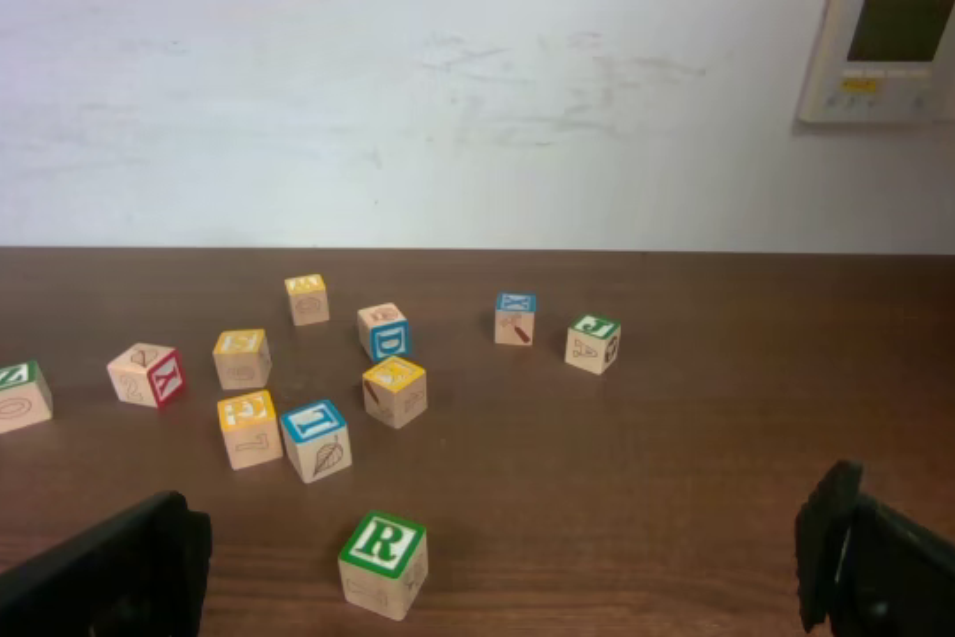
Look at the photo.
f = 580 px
Say whether the arm needs to shift left or right to align with the green-topped cube at column 382, row 560.
To reach the green-topped cube at column 382, row 560, the hand has to go left.
Which one, up or down in the camera frame, makes the tool point straight at the green-topped cube at column 382, row 560?
In the wrist camera frame, the gripper points at the green-topped cube at column 382, row 560 by going down.
